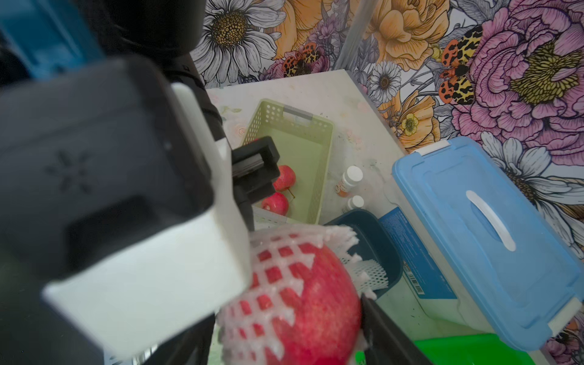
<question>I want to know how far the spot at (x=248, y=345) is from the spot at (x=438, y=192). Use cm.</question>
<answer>~43 cm</answer>
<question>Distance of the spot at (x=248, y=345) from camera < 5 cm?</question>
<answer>nope</answer>
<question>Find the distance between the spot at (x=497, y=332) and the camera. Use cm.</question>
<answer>~31 cm</answer>
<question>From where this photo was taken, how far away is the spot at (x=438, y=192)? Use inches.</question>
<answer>~15 in</answer>
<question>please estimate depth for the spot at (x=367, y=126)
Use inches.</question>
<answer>~27 in</answer>
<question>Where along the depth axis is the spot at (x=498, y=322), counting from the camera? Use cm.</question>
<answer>~30 cm</answer>
